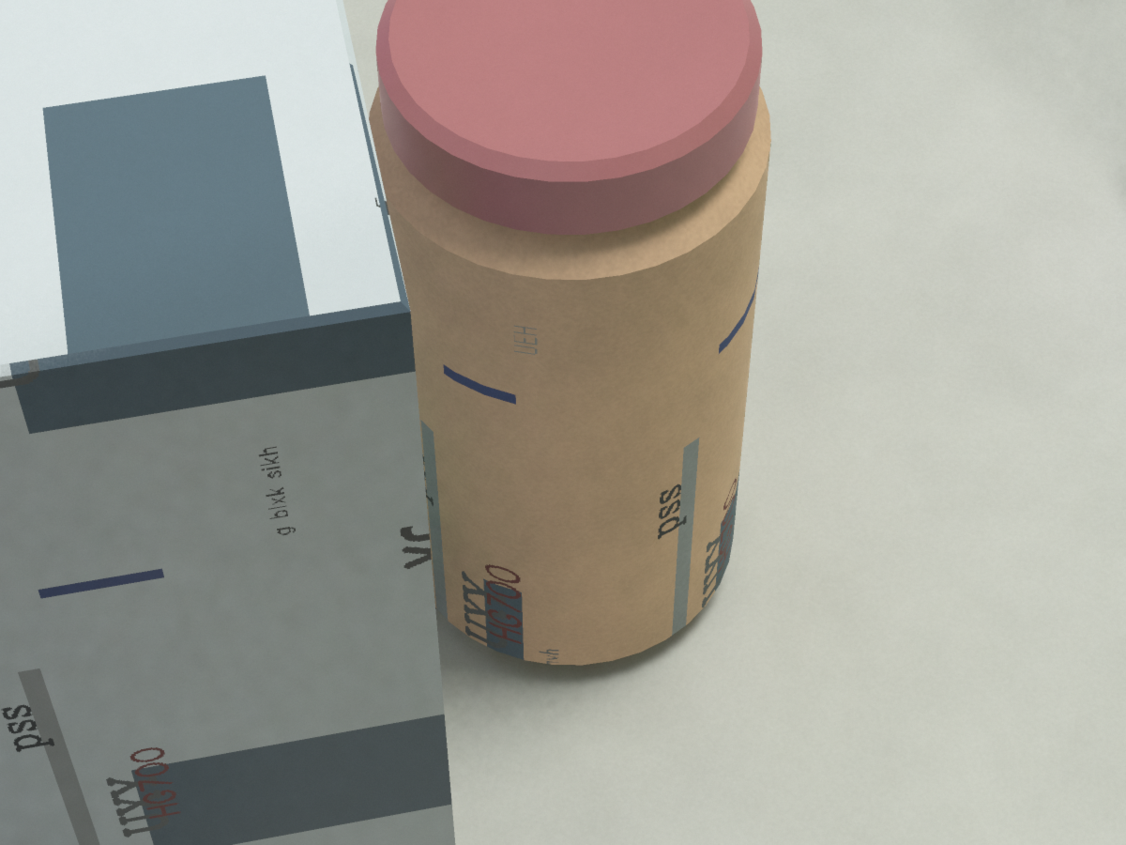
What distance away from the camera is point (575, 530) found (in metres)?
0.394

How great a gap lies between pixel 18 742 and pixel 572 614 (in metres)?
0.156

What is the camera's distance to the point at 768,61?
1.738 ft

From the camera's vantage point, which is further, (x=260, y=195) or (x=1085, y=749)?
(x=1085, y=749)

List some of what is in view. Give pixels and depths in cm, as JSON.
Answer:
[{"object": "jar", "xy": [576, 303], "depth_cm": 34.8}]

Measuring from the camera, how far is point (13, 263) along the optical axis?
0.754ft

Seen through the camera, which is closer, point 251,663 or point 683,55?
point 251,663

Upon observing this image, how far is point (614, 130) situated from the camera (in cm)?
33.4

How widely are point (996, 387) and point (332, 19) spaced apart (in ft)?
0.827

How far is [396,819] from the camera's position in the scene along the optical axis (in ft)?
1.002

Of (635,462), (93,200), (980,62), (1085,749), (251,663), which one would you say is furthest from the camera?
(980,62)

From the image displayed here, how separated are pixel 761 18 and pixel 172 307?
0.333 meters

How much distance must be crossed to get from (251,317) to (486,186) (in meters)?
0.113

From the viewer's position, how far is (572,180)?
0.331 metres

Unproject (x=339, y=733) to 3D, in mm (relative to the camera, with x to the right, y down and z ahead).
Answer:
(-27, 37, 286)

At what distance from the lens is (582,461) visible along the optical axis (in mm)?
379

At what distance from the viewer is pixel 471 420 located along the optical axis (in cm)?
37.7

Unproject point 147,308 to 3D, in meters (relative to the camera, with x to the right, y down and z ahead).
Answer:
(-0.040, -0.011, 0.226)
